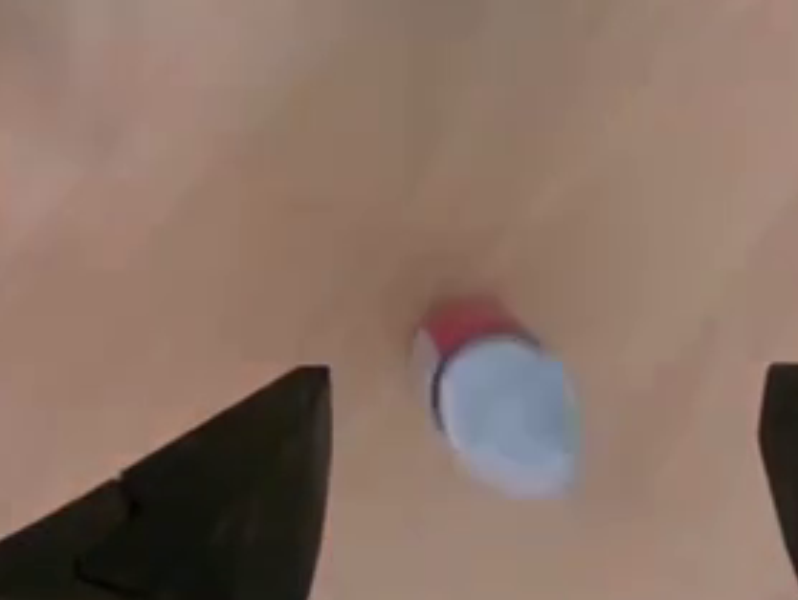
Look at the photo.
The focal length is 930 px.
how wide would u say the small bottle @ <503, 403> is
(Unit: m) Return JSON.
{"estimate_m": 0.019}
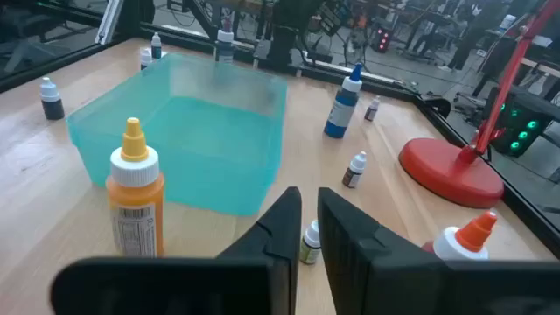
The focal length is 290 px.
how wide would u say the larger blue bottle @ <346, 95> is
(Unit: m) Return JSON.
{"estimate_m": 0.033}
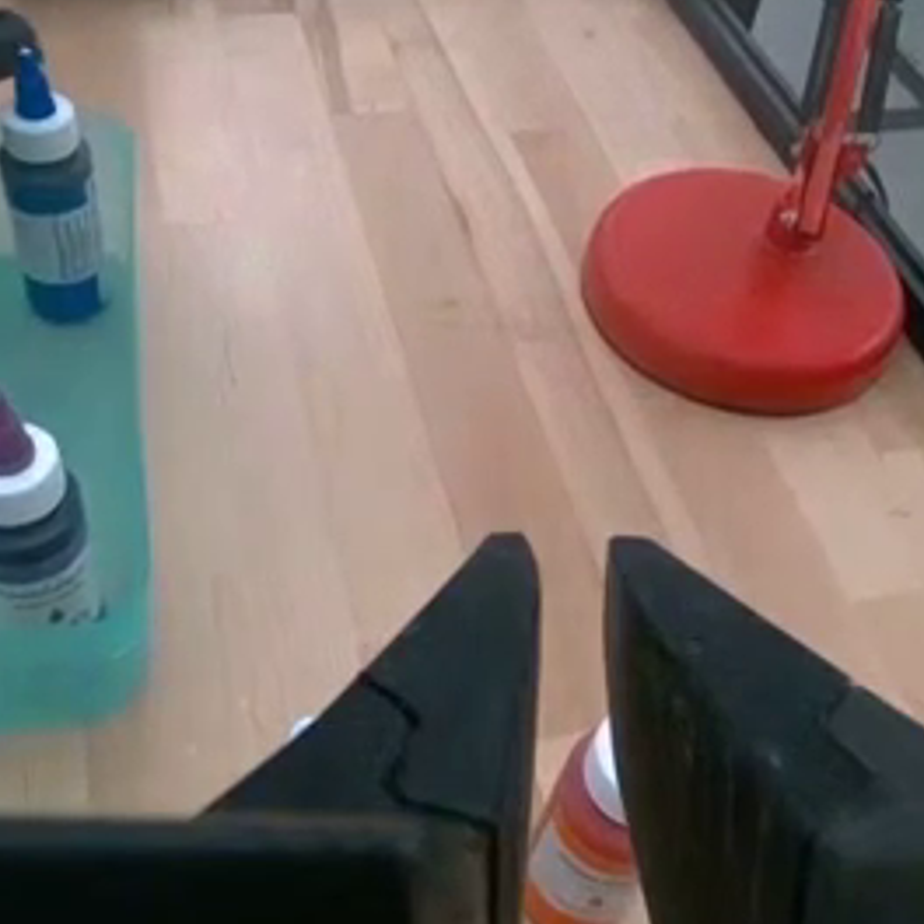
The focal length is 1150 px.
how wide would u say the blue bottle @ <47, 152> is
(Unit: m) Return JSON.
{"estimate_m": 0.031}
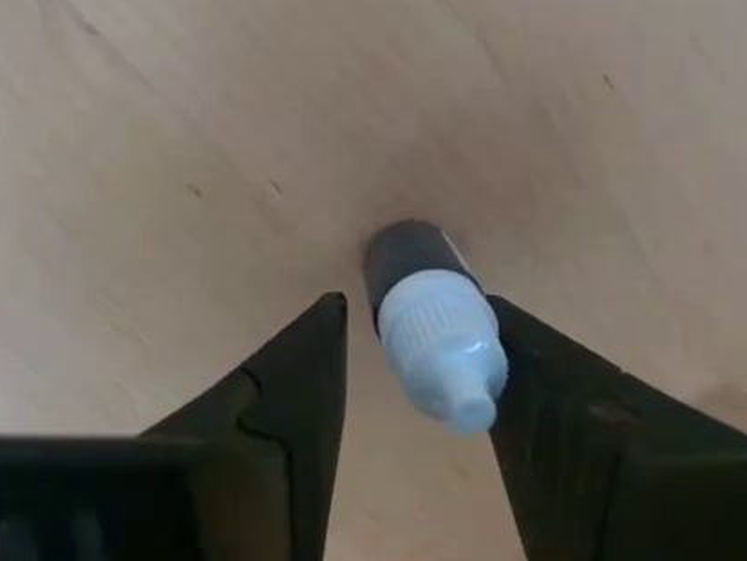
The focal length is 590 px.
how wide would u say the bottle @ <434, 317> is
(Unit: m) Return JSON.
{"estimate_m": 0.016}
